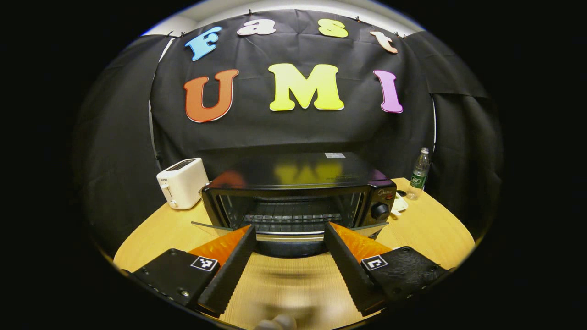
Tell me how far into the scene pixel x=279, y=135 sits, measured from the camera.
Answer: Around 0.588 metres.
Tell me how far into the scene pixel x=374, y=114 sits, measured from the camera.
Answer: Around 0.570 metres.
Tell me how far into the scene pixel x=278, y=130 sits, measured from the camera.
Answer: Around 0.582 metres.
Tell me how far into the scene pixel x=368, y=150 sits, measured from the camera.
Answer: Around 0.622 metres.
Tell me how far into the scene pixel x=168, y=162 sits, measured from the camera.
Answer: Around 0.609 metres.
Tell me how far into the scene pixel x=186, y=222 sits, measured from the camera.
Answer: Around 0.346 metres.
